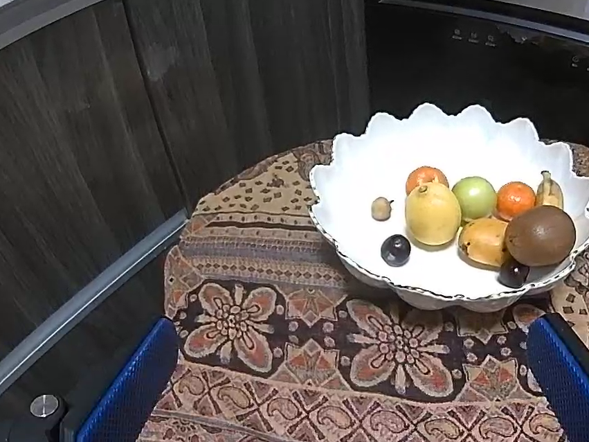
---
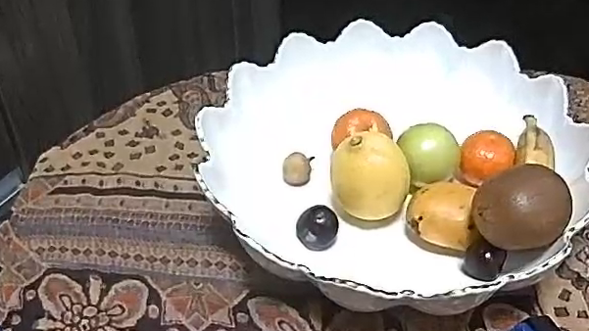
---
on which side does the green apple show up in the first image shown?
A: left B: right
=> B
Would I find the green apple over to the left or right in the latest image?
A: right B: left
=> A
